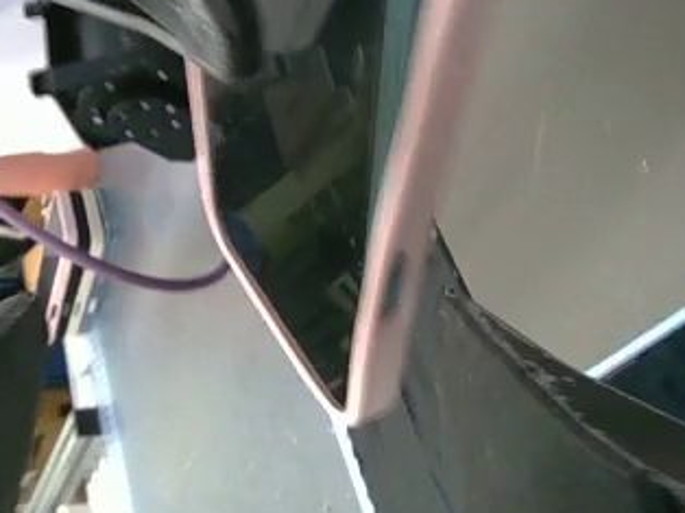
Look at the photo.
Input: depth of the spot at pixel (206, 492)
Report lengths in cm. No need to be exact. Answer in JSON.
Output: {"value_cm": 61}
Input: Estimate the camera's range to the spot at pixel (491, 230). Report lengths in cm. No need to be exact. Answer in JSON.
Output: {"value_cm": 37}
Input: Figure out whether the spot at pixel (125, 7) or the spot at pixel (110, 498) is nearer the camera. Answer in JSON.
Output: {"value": "spot at pixel (125, 7)"}
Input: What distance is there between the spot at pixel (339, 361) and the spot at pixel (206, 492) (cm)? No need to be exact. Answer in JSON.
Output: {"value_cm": 46}
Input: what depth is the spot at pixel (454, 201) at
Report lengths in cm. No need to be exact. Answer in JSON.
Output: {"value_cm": 39}
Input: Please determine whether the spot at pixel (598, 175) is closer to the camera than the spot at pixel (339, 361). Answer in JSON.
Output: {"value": false}
